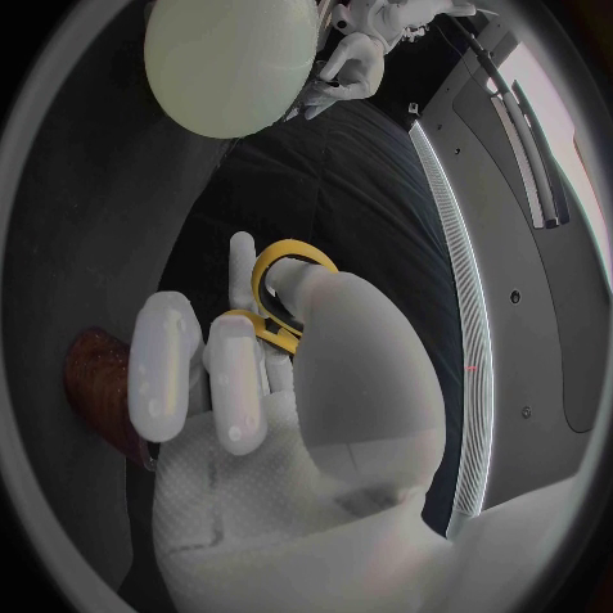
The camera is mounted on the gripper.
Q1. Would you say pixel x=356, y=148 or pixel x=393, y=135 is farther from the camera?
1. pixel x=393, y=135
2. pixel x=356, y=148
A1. 1. pixel x=393, y=135

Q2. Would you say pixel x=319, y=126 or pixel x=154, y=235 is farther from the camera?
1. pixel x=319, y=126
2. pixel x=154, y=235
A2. 1. pixel x=319, y=126

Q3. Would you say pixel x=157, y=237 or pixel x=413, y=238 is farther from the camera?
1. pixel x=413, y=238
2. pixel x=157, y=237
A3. 1. pixel x=413, y=238

